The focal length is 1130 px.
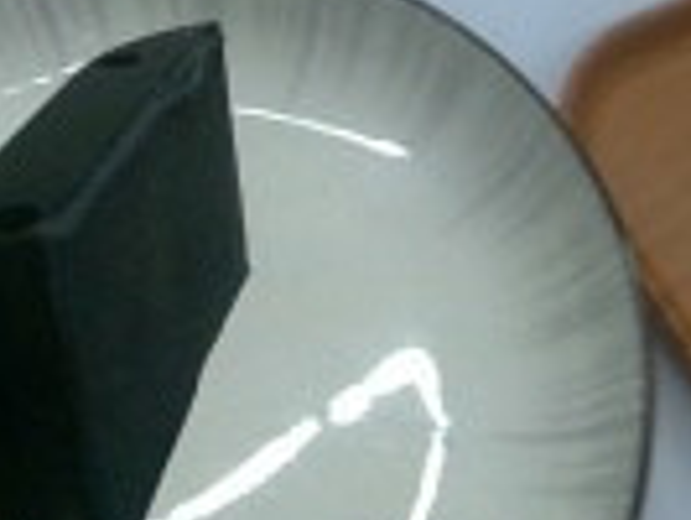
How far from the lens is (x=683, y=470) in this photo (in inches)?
8.74

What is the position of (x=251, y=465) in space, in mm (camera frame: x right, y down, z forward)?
(-17, 38, 224)

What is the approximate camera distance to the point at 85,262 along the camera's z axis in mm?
80

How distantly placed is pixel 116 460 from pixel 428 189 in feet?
0.531

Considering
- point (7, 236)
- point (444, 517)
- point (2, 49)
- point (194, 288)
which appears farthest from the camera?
point (2, 49)

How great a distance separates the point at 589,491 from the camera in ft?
0.657

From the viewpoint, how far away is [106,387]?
8.4 centimetres

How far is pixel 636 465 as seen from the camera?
19.2cm

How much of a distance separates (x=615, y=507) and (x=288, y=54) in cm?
11.9

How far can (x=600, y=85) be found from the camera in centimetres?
25.3

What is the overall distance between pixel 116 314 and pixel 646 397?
13.3 cm

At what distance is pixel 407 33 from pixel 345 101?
2.1cm

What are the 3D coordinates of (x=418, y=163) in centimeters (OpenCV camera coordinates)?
(1.6, -2.1, 24.2)

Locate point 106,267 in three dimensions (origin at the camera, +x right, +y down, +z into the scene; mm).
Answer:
(-16, 0, 83)

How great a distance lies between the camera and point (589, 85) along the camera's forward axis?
0.823ft

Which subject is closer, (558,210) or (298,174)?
(558,210)

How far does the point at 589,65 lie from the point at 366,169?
56mm

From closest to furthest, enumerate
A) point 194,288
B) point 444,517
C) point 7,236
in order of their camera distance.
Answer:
point 7,236 → point 194,288 → point 444,517

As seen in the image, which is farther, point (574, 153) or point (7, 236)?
point (574, 153)

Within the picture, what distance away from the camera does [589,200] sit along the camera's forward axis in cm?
21.7

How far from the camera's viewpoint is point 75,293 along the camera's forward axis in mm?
79

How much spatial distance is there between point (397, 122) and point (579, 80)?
4.2cm

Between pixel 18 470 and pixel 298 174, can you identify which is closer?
pixel 18 470
